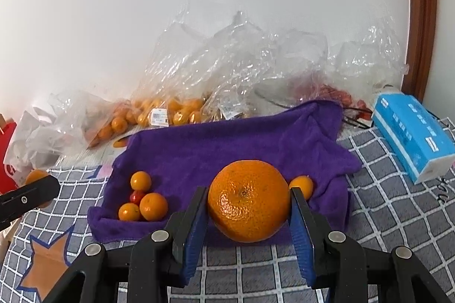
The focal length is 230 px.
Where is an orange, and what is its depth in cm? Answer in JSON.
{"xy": [249, 193], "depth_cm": 10.2}
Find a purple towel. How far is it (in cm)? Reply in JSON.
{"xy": [181, 159], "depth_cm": 38.5}
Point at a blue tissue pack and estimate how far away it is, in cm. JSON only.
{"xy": [427, 154], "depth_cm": 24.0}
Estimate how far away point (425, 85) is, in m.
0.477
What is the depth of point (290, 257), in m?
0.234
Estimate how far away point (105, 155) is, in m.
0.426
